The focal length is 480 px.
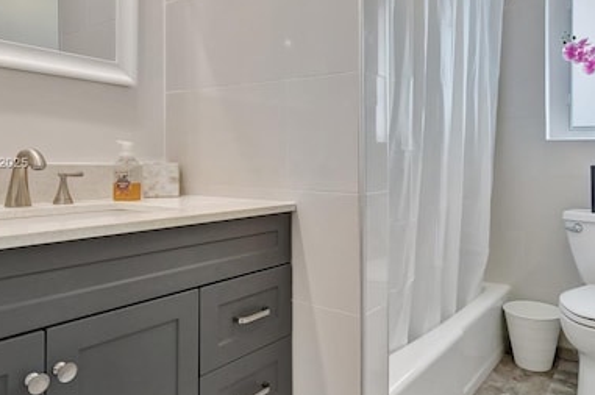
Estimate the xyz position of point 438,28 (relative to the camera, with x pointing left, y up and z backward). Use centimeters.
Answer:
(-55, 66, -182)

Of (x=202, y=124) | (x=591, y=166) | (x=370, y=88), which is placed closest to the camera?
(x=370, y=88)

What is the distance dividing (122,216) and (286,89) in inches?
21.2

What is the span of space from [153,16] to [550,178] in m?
1.98

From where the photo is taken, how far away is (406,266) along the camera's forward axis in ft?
5.68

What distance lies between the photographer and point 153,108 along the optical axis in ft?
5.25

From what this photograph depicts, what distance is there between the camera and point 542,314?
7.48 feet

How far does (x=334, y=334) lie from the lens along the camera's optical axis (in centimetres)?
126

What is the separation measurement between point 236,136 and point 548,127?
5.87 ft

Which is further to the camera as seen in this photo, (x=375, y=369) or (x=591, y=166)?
(x=591, y=166)

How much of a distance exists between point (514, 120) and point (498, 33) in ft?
1.51

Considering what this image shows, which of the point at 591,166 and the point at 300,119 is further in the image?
the point at 591,166

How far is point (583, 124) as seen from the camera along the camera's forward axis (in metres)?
2.36

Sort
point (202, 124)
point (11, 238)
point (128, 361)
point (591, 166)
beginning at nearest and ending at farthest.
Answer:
1. point (11, 238)
2. point (128, 361)
3. point (202, 124)
4. point (591, 166)

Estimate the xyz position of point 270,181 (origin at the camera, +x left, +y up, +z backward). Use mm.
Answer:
(71, 47, -1356)

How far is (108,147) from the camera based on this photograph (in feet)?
4.90

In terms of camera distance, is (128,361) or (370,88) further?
(370,88)

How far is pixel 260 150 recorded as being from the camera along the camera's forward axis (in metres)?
1.38

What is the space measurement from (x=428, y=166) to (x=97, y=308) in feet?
4.35

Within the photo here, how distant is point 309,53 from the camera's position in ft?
4.10

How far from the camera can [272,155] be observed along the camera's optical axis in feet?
4.42

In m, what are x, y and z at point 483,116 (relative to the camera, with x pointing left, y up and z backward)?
(-0.91, 0.40, -2.28)

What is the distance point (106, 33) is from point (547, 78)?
2094mm
